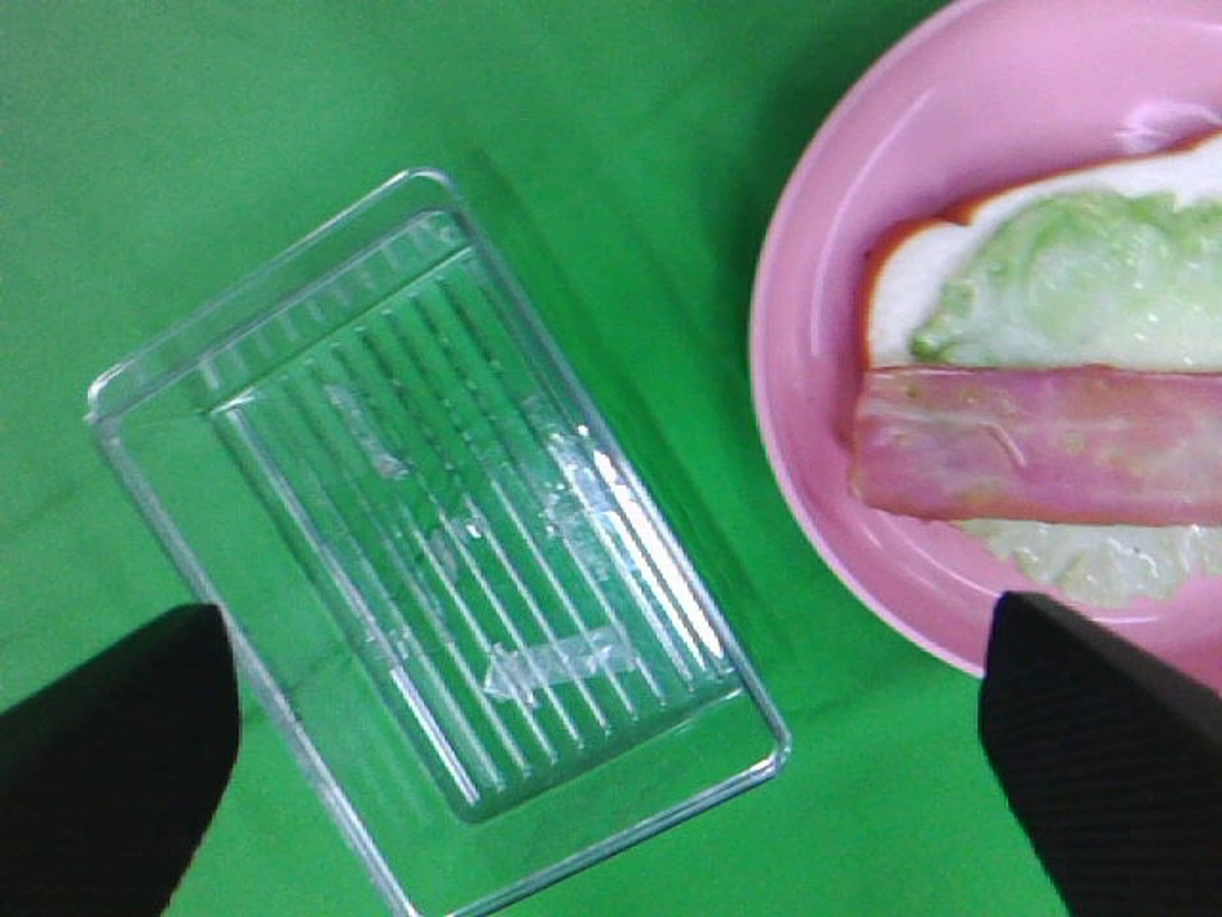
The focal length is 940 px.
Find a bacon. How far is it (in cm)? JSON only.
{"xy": [1075, 444], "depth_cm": 26.7}
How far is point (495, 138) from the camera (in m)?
0.301
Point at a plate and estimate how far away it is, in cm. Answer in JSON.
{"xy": [999, 94], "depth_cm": 27.1}
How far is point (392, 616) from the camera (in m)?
0.328
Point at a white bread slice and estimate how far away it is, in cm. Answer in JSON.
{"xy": [909, 276], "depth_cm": 26.9}
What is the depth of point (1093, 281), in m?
0.261
